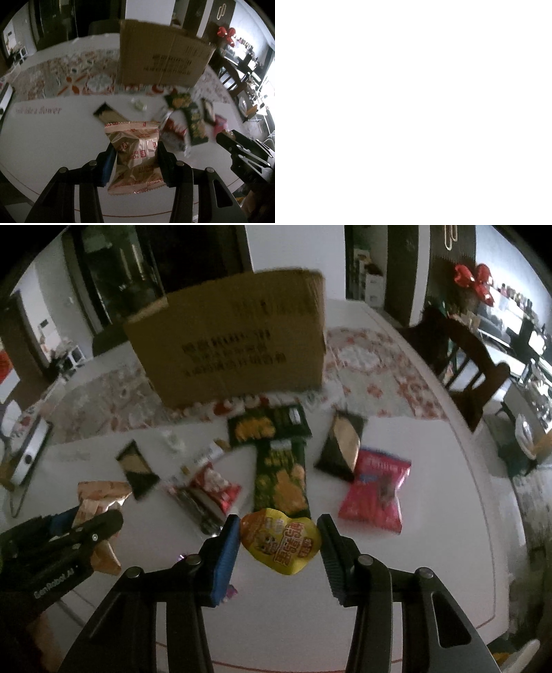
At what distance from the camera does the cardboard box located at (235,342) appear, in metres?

Looking through the camera, the cardboard box located at (235,342) is about 0.201 m away.

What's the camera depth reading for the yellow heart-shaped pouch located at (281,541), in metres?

From where the picture was taken, the yellow heart-shaped pouch located at (281,541) is about 0.103 m away.

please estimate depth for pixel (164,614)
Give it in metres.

Measured from the camera, pixel (164,614) is 0.135 m away.

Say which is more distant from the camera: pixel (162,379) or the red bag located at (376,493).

Depth comparison of pixel (162,379) and the red bag located at (376,493): the farther is pixel (162,379).

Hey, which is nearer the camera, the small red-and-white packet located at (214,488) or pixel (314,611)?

Comparing the small red-and-white packet located at (214,488) and pixel (314,611), the smaller distance from the camera belongs to pixel (314,611).

